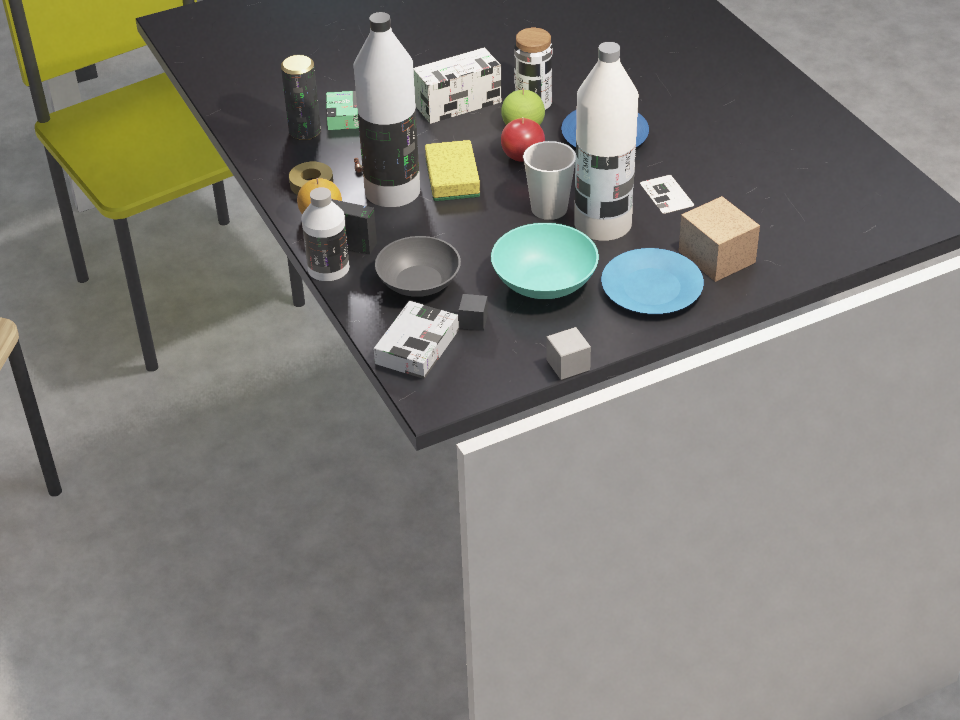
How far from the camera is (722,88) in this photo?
2.769m

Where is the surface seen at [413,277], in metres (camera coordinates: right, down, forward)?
(-0.098, -0.122, 2.416)

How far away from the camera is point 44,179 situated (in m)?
4.221

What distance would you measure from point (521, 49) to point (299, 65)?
1.178 ft

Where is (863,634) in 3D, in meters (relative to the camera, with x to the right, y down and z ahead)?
(0.641, 0.459, 2.733)

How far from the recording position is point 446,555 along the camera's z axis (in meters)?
3.264

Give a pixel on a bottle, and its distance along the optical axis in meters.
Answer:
(387, 117), 2.435 meters

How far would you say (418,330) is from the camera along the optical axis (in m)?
2.290

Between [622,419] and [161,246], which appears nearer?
[622,419]

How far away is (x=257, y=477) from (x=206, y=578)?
0.281m

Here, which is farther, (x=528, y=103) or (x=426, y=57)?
(x=426, y=57)

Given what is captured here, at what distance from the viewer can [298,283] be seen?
12.409 ft

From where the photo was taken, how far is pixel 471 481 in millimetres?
2011

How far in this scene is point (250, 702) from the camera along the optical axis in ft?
9.895

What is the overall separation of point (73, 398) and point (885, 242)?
1.922 m

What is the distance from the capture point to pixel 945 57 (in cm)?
454.6

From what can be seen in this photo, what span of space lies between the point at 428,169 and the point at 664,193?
374 millimetres
